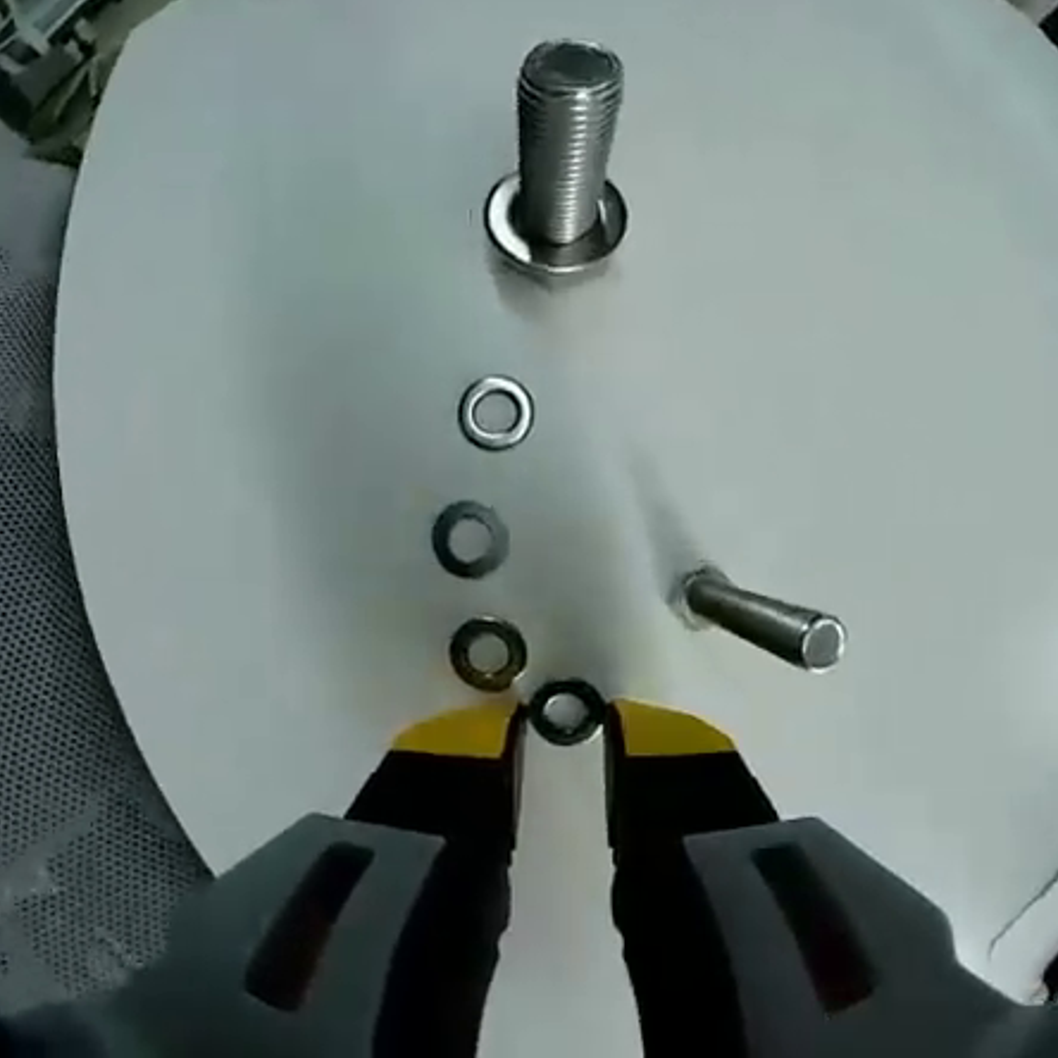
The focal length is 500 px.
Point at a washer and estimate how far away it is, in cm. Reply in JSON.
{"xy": [496, 384], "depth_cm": 12.5}
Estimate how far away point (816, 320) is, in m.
0.128
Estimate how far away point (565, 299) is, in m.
0.128
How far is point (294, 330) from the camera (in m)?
0.127
